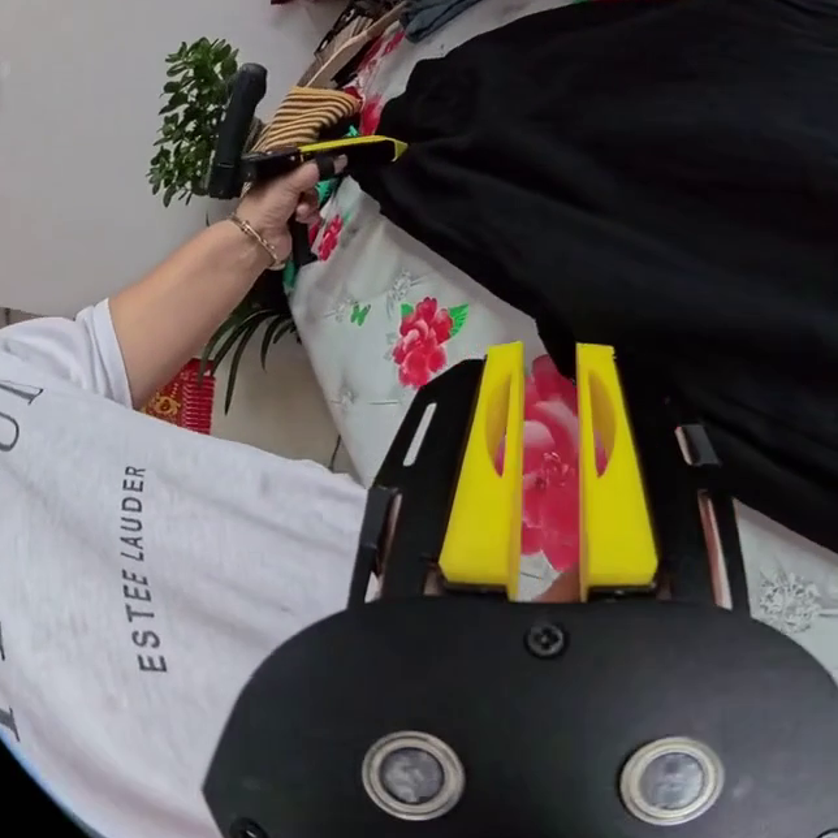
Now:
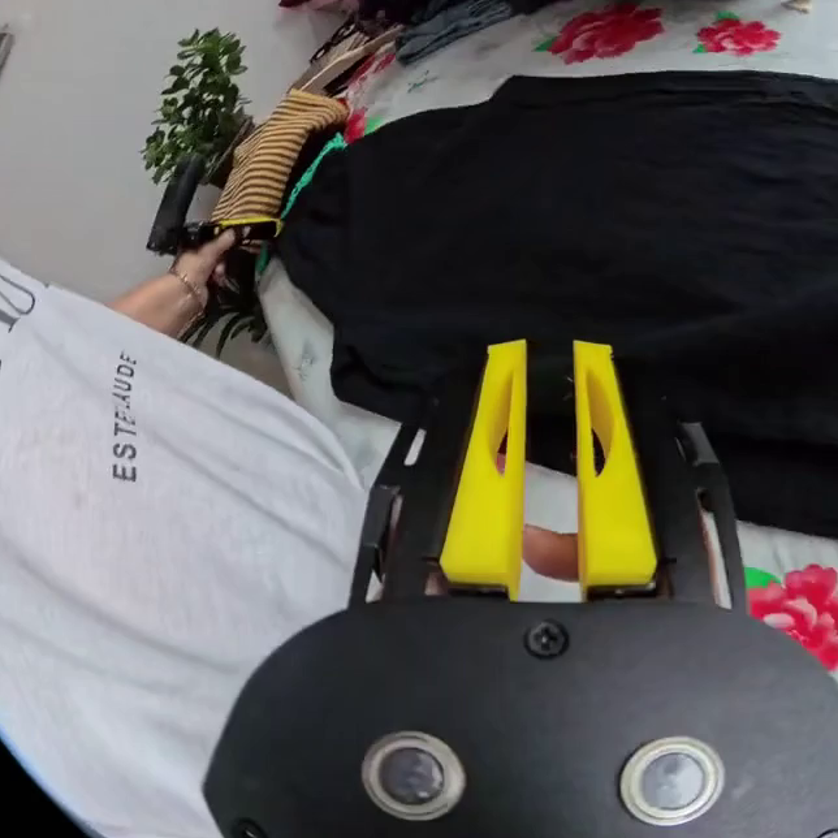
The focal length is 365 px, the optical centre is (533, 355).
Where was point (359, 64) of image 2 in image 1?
[366, 49]
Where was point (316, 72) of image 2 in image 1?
[321, 64]
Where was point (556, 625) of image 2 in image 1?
on the gripper
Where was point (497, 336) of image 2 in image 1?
hidden
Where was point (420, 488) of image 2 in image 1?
on the gripper
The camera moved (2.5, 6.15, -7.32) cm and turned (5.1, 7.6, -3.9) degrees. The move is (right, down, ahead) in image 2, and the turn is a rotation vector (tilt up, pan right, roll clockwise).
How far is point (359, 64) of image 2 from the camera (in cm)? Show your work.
Match in image 1: (366, 49)
Lens distortion: too large to triangulate
Depth by eye ≈ 79.2 cm
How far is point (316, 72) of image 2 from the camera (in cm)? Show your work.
Match in image 1: (321, 64)
Lens distortion: too large to triangulate
Depth by eye ≈ 80.6 cm
